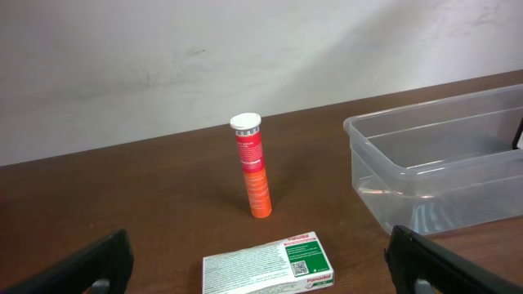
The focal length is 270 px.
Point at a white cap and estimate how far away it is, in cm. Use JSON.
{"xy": [246, 121], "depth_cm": 28.5}
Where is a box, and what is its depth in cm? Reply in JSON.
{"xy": [407, 191], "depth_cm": 24.5}
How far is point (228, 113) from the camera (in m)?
0.628
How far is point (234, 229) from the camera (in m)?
0.340
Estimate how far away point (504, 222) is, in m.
0.290
